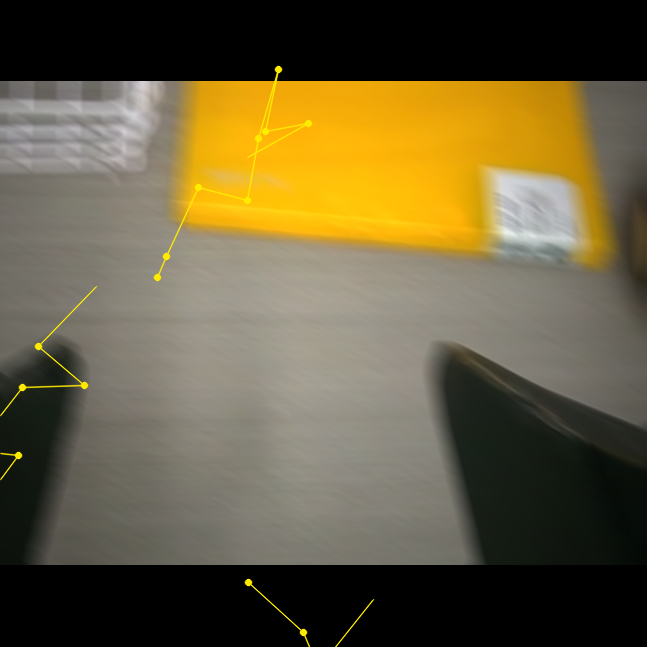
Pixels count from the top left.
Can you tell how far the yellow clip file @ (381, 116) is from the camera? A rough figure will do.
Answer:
about 17 in
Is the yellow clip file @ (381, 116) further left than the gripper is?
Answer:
no
